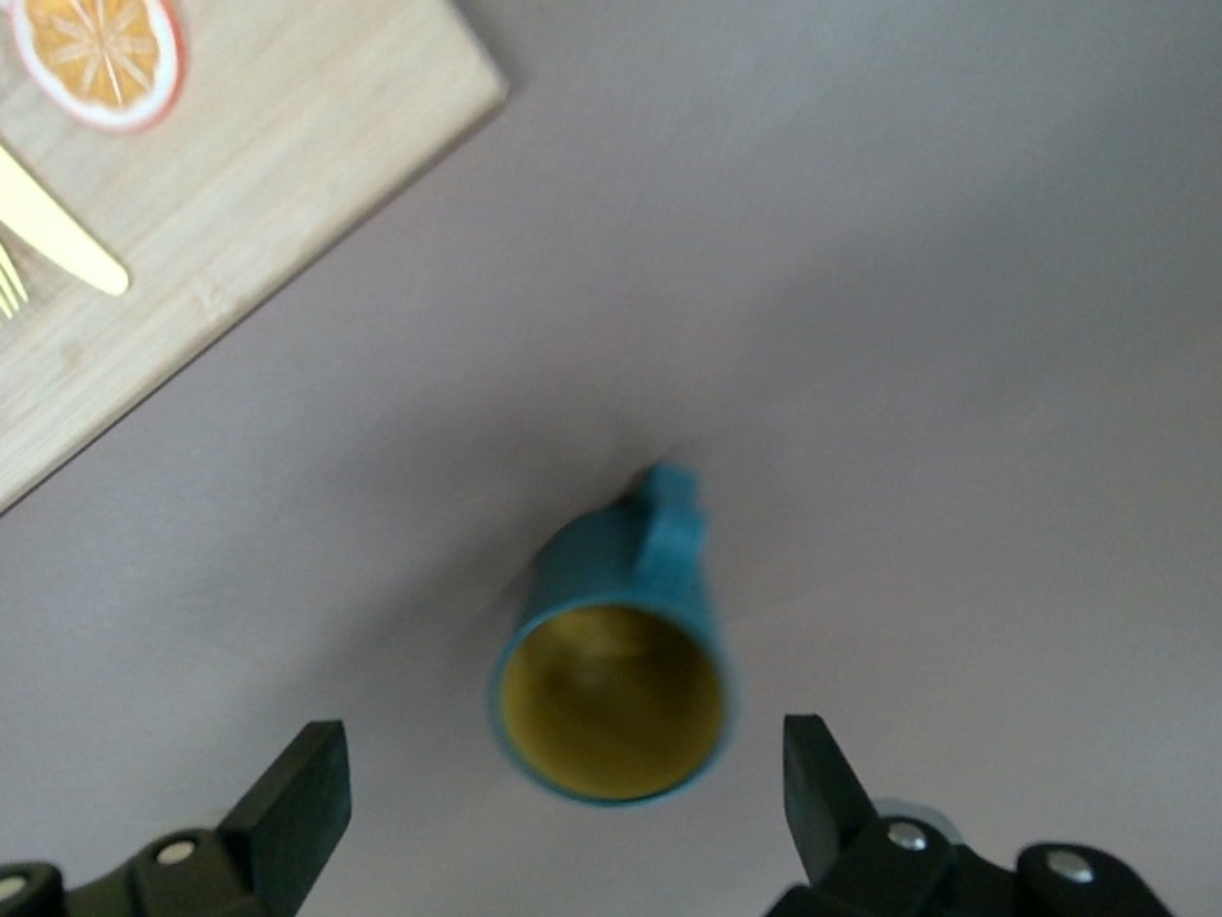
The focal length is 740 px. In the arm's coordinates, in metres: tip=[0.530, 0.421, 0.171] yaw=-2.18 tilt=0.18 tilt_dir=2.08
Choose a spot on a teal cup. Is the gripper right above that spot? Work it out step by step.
Teal cup: at (613, 677)
Spot straight below the gripper: (617, 493)
Offset right in the image ≈ -0.001 m
Offset up in the image ≈ -0.080 m
Image right, in the arm's axes = (cos(yaw), sin(yaw)) = (cos(-2.18), sin(-2.18)) = (-0.572, -0.820)
Image up, in the arm's axes = (-sin(yaw), cos(yaw)) = (0.820, -0.572)
Move = offset right * image right + offset up * image up = -0.001 * (-0.572, -0.820) + (-0.080) * (0.820, -0.572) = (-0.065, 0.047) m
Target = tip + move = (0.530, 0.421) + (-0.065, 0.047) = (0.465, 0.468) m
Distance to move = sqrt((-0.065)^2 + 0.047^2) = 0.080 m
Lined up (within 0.02 m)? 0.080 >= 0.02, so no
